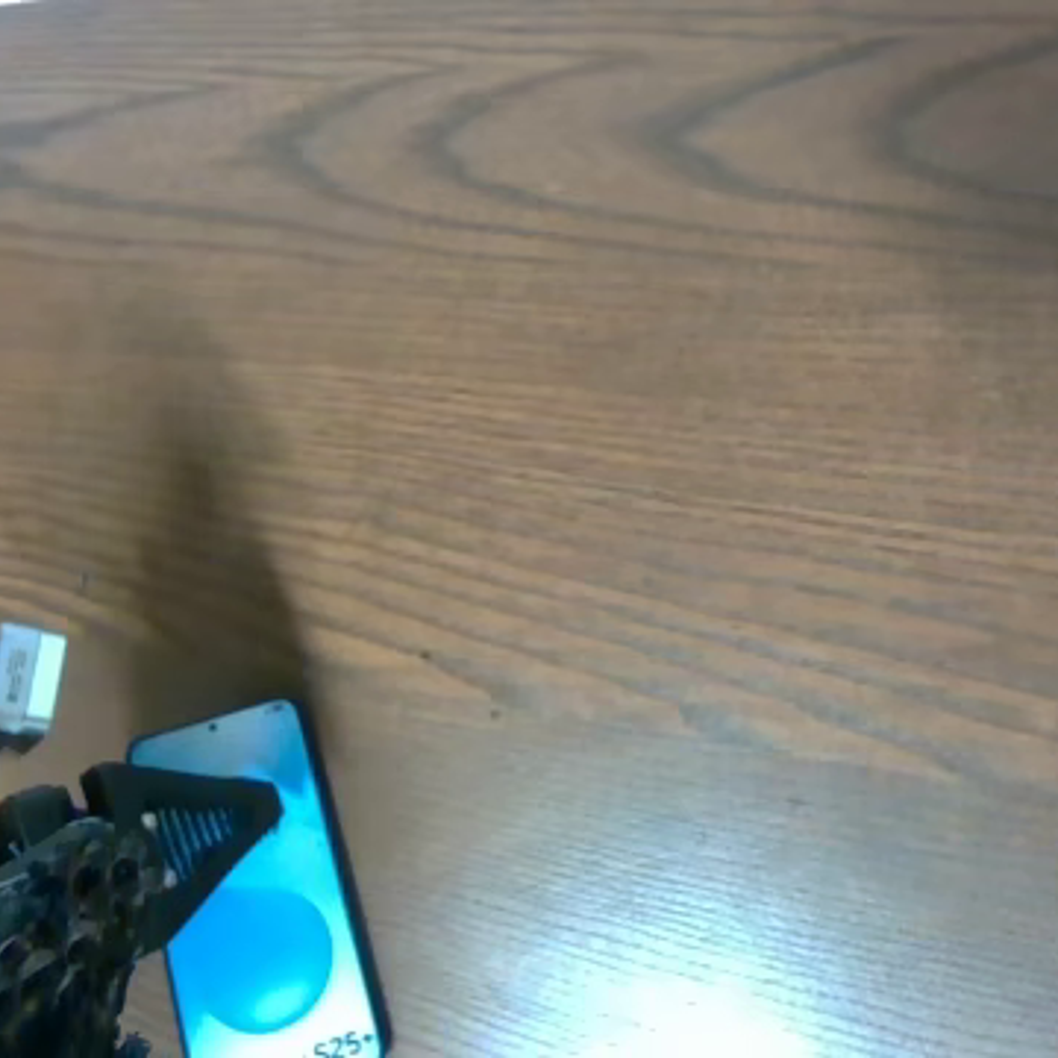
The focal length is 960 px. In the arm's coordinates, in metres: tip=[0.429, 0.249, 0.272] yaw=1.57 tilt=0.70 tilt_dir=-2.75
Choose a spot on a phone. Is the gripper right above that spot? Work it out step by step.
Phone: pixel (268, 953)
Where the gripper would land: (813, 767)
Error right in the image ≈ -0.210 m
Error up in the image ≈ -0.074 m
Image right, in the arm's axes = (cos(yaw), sin(yaw)) = (cos(1.57), sin(1.57)) = (0.001, 1.000)
Image up, in the arm's axes = (-sin(yaw), cos(yaw)) = (-1.000, 0.001)
Move = error right × image right + error up × image up = -0.210 × (0.001, 1.000) + (-0.074) × (-1.000, 0.001) = (0.074, -0.210) m
Goal = tip + move = (0.429, 0.249) + (0.074, -0.210) = (0.503, 0.039) m
Length of the move = √(0.074² + (-0.210)²) = 0.223 m
Lined up (within 0.02 m)? 0.223 ≥ 0.02, so no
